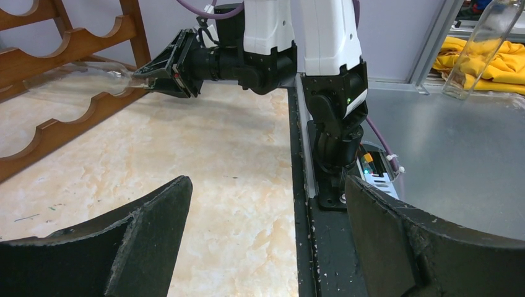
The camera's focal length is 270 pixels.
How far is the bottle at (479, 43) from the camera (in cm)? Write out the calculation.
Real size ≈ 6.0 cm
Endpoints: (469, 38), (495, 53)
Size in pixels = √((495 − 469)² + (53 − 38)²) = 30 px
Distance = focal length × real size / size in pixels = 270 × 6.0 / 30 = 54.0 cm
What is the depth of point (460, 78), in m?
0.615
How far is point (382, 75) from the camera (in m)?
0.673
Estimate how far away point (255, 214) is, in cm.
35.1
